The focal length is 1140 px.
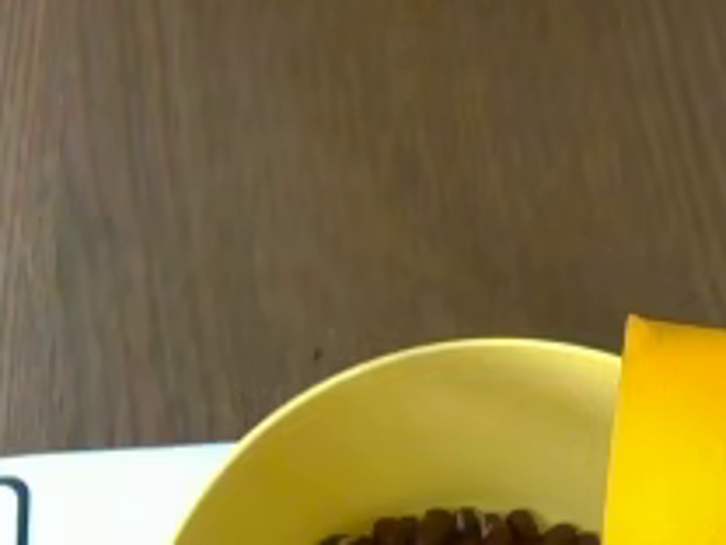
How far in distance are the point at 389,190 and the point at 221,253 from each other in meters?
0.052

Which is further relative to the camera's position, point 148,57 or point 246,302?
point 148,57

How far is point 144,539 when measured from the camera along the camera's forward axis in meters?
0.239

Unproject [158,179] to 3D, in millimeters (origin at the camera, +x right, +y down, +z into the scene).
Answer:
(-52, -24, 328)

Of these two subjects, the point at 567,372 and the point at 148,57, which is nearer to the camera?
the point at 567,372

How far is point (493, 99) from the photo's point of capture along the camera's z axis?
0.361m

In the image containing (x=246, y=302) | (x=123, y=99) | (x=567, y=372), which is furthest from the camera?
(x=123, y=99)

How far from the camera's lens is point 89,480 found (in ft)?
0.812

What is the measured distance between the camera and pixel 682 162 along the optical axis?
35.4 cm

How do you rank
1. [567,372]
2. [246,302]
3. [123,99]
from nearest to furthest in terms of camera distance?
[567,372] → [246,302] → [123,99]

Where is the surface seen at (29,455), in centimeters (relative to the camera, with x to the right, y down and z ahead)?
(-7.3, 4.2, 27.4)

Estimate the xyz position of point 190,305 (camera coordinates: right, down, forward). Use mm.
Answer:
(-42, 9, 303)

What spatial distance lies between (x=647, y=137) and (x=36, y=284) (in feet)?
0.602

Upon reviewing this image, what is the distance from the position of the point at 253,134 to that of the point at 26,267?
0.240 feet

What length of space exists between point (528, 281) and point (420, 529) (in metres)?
0.116

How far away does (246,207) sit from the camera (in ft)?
1.065

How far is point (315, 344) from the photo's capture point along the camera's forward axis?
0.983ft

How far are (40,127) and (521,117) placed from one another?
136mm

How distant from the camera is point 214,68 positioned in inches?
14.00

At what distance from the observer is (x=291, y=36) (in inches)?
14.44

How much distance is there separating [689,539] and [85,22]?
0.935 feet

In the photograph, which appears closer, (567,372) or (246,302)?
(567,372)

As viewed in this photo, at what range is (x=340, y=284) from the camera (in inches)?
12.29
